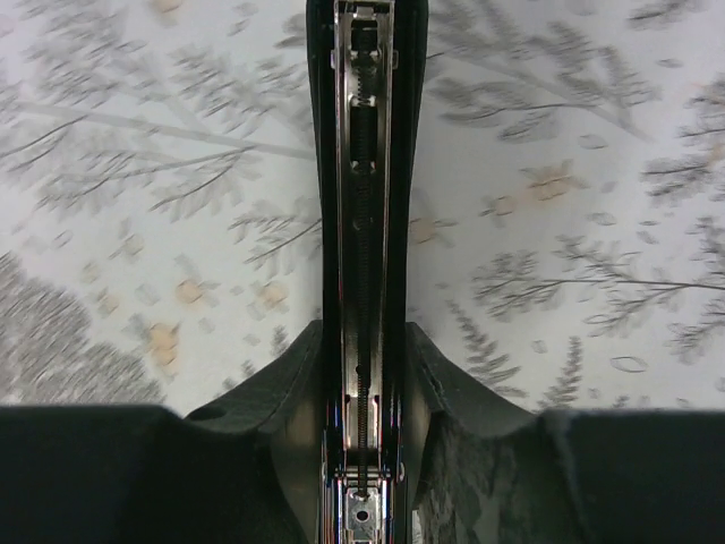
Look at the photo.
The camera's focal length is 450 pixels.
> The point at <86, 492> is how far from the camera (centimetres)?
About 3 centimeters
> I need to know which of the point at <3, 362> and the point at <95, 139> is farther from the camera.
The point at <3, 362>
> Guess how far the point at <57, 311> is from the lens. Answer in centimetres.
About 18 centimeters
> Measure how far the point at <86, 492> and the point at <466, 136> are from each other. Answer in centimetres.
About 13 centimeters
